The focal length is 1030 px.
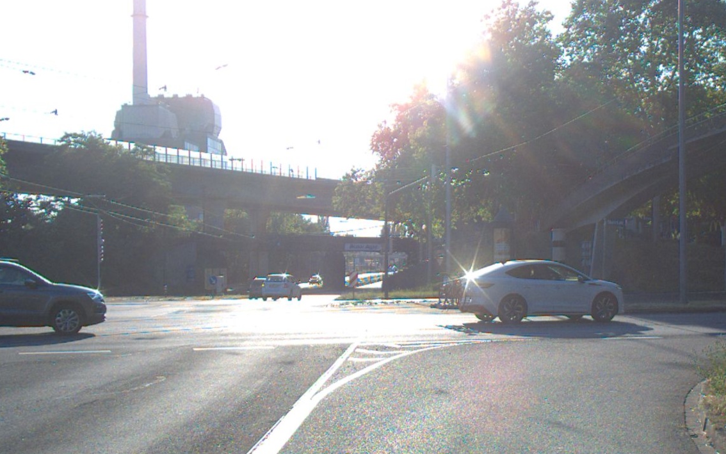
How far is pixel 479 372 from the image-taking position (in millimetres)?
14890

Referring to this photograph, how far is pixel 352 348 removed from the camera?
19.3 m

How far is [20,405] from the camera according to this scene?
11.8m

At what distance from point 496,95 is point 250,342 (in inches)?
2335

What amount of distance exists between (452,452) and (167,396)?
514 cm

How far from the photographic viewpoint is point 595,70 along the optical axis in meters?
71.7

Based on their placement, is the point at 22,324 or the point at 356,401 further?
the point at 22,324

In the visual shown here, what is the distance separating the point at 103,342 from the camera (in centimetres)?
2134

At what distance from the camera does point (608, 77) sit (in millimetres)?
71764

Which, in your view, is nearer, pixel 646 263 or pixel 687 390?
pixel 687 390

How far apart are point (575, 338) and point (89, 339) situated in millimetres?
10222

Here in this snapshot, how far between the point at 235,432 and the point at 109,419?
168 cm

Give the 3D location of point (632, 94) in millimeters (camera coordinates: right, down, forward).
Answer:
(20485, -9644, 77455)

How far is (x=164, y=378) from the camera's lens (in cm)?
1446

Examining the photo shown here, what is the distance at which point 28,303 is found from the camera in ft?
75.7

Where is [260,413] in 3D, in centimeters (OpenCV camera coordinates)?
(-107, 187, 1095)

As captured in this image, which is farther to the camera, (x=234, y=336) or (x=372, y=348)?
(x=234, y=336)

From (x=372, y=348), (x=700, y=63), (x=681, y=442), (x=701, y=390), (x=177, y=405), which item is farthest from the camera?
(x=700, y=63)

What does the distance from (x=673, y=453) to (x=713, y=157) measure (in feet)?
136

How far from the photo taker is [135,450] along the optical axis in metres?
8.90

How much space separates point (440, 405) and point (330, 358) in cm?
615

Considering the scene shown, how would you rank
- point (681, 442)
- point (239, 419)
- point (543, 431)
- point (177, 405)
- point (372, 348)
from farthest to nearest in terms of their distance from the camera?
point (372, 348) > point (177, 405) > point (239, 419) > point (543, 431) > point (681, 442)

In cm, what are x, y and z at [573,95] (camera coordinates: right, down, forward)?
(1580, -943, 7673)
